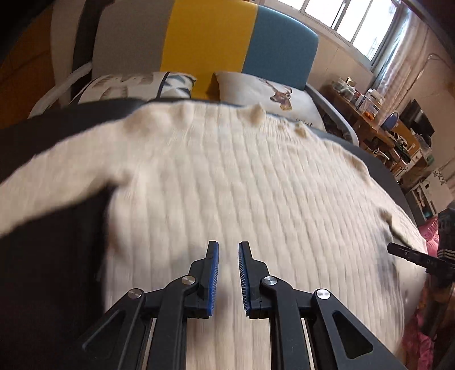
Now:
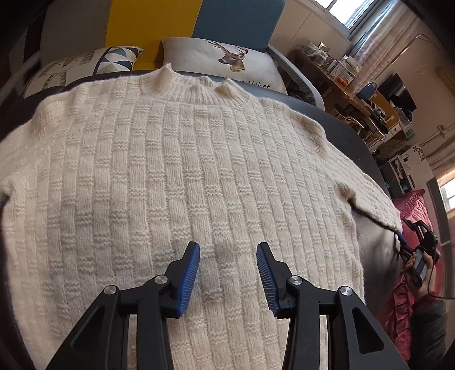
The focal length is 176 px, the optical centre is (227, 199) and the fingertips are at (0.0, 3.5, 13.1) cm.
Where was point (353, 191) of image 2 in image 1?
[390, 216]
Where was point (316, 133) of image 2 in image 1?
[362, 170]
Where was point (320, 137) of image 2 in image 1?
[365, 173]
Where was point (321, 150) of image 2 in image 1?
[366, 184]
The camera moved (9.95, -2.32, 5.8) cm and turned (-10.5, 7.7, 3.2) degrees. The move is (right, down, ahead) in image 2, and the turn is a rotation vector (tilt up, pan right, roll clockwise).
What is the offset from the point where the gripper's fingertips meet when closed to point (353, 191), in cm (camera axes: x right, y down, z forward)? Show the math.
In image 1: (390, 216)
Lens distortion: too large to triangulate
Estimated depth ~ 24.0 cm
Right of the camera ~ 21.2 cm
Down from the camera ~ -1.4 cm
Offset = (right, down, depth) - fingertips = (21.2, -1.4, 24.0) - (0.0, 3.5, 13.1) = (21.2, -4.9, 10.9) cm
Between the fingers? no
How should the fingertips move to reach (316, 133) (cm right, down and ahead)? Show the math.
In image 1: (362, 170)
Lens distortion: too large to triangulate
Estimated depth ~ 27.6 cm
Right of the camera ~ 16.3 cm
Down from the camera ~ -12.1 cm
Offset = (right, down, depth) - fingertips = (16.3, -12.1, 27.6) - (0.0, 3.5, 13.1) = (16.3, -15.6, 14.5) cm
Between the fingers? no
